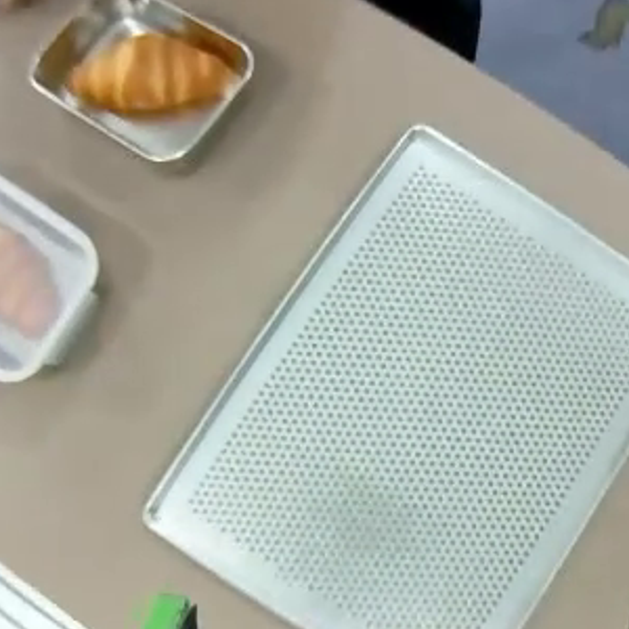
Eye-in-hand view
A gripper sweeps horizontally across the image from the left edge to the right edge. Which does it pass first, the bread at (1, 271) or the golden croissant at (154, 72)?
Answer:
The bread
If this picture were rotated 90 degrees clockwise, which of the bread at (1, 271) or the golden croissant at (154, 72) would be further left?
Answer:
The bread
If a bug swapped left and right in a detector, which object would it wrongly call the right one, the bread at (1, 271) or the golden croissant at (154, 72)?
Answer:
The bread
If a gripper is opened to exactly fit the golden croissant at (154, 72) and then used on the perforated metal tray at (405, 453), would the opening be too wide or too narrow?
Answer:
Too narrow
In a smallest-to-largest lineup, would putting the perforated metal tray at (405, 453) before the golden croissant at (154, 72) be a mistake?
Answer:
Yes
